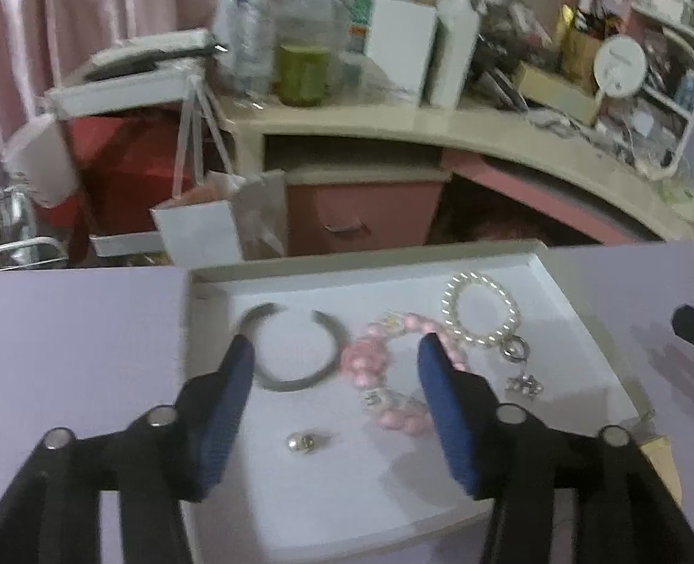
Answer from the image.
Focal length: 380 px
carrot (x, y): No carrot in this image
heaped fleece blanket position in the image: Not in view
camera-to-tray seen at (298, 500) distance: 0.172 meters
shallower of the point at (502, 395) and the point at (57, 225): The point at (502, 395)
